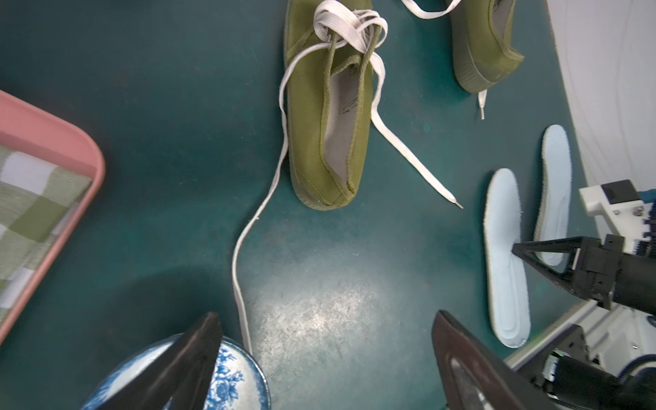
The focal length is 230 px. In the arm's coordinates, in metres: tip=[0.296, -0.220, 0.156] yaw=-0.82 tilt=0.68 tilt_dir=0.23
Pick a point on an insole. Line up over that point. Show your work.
Insole: pixel (503, 212)
Spot straight below the gripper: (271, 269)
Offset right in the picture ≈ 0.352 m
Offset up in the picture ≈ 0.058 m
Picture right, in the arm's axes = (cos(yaw), sin(yaw)) = (cos(-0.82), sin(-0.82)) = (0.682, -0.731)
Picture up, in the arm's axes = (-sin(yaw), cos(yaw)) = (0.731, 0.682)
Move = offset right * picture right + offset up * picture up = 0.352 * (0.682, -0.731) + 0.058 * (0.731, 0.682) = (0.282, -0.218) m
Goal = tip + move = (0.296, -0.220) + (0.282, -0.218) = (0.578, -0.438) m
Length of the move = sqrt(0.282^2 + (-0.218)^2) = 0.356 m
Lined up before moving (within 0.02 m)? 0.356 >= 0.02, so no
